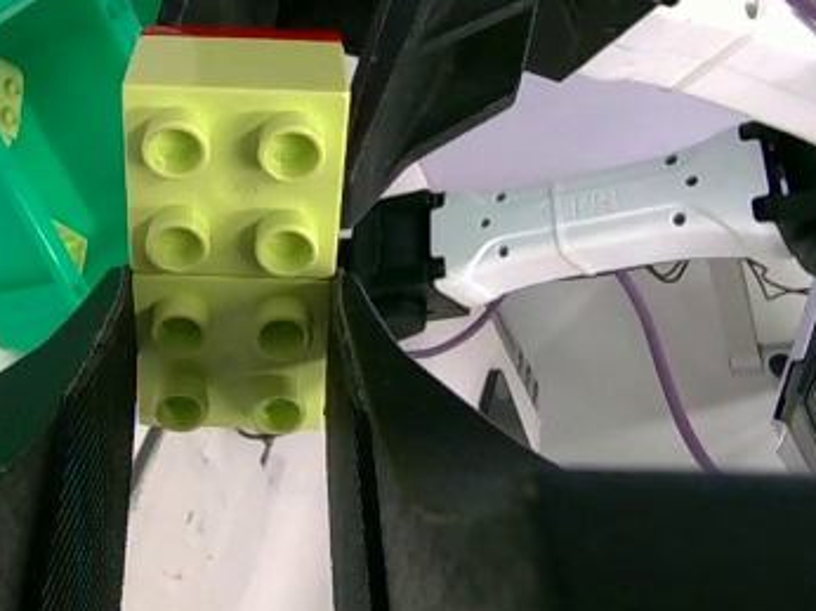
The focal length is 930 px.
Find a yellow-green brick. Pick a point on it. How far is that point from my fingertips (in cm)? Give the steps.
Where the fingertips would meet: pixel (236, 285), depth ≈ 14.9 cm
Yellow-green brick: pixel (237, 121), depth ≈ 12.4 cm
Ahead = object depth - fingertip depth = 12.4 - 14.9 = -2.5 cm
Right of the fingertips ≈ 0.1 cm
Down from the fingertips ≈ -2.5 cm
Distance = √(ahead² + right² + down²) = √((-2.5)² + 0.1² + (-2.5)²) = 3.5 cm
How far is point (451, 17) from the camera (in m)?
0.18
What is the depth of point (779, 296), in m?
0.90
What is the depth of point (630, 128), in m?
0.84
